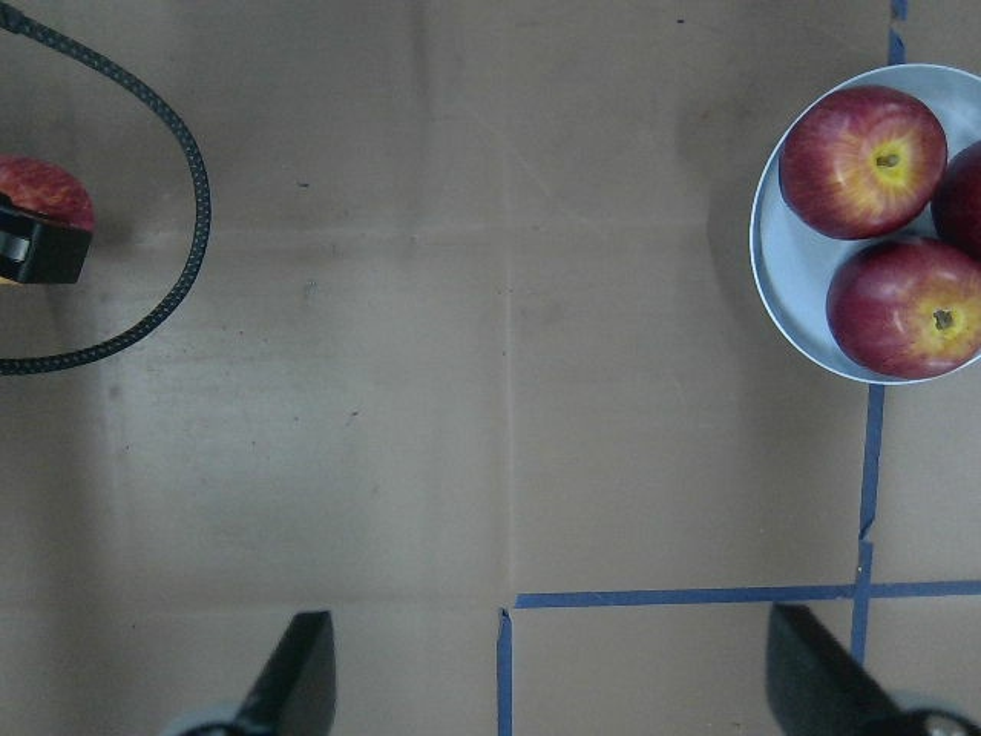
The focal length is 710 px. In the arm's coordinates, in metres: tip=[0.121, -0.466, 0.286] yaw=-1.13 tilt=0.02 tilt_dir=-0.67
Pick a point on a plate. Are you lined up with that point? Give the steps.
Plate: at (794, 261)
Going straight down, the gripper lands at: (509, 418)
Error right in the image ~ 0.172 m
Error up in the image ~ 0.093 m
Image right, in the arm's axes = (cos(yaw), sin(yaw)) = (cos(-1.13), sin(-1.13)) = (0.427, -0.904)
Image up, in the arm's axes = (-sin(yaw), cos(yaw)) = (0.904, 0.427)
Move = error right * image right + error up * image up = 0.172 * (0.427, -0.904) + 0.093 * (0.904, 0.427) = (0.158, -0.116) m
Goal = tip + move = (0.121, -0.466) + (0.158, -0.116) = (0.279, -0.582) m
Length of the move = sqrt(0.158**2 + (-0.116)**2) = 0.196 m
Lined up (within 0.02 m)? 0.196 >= 0.02, so no
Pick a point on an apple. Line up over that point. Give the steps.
Apple: at (863, 160)
Going straight down, the gripper lands at: (509, 418)
Error right in the image ~ 0.178 m
Error up in the image ~ 0.140 m
Image right, in the arm's axes = (cos(yaw), sin(yaw)) = (cos(-1.13), sin(-1.13)) = (0.427, -0.904)
Image up, in the arm's axes = (-sin(yaw), cos(yaw)) = (0.904, 0.427)
Move = error right * image right + error up * image up = 0.178 * (0.427, -0.904) + 0.140 * (0.904, 0.427) = (0.203, -0.101) m
Goal = tip + move = (0.121, -0.466) + (0.203, -0.101) = (0.324, -0.567) m
Length of the move = sqrt(0.203**2 + (-0.101)**2) = 0.227 m
Lined up before the move (within 0.02 m)? 0.227 >= 0.02, so no
